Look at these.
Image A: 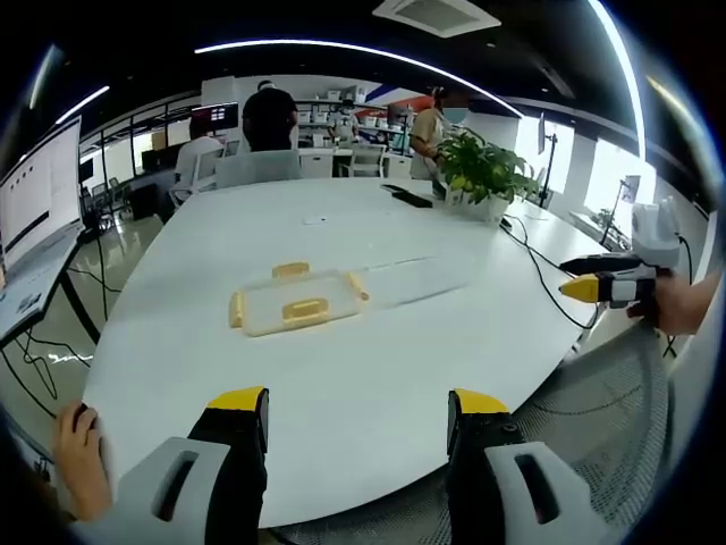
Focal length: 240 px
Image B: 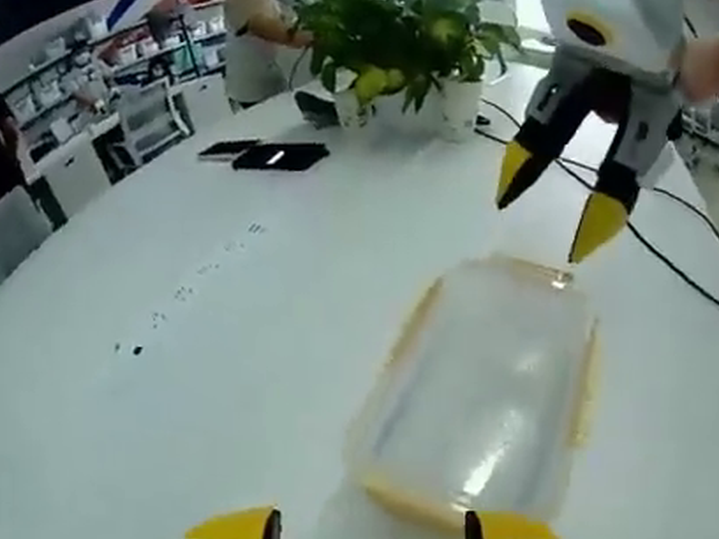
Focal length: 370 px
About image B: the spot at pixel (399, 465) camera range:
21.1 centimetres
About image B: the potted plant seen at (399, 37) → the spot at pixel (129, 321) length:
53.1 centimetres
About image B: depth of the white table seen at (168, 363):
30.1 centimetres
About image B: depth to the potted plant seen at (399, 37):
49.4 centimetres
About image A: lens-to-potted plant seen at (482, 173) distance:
66.9 centimetres
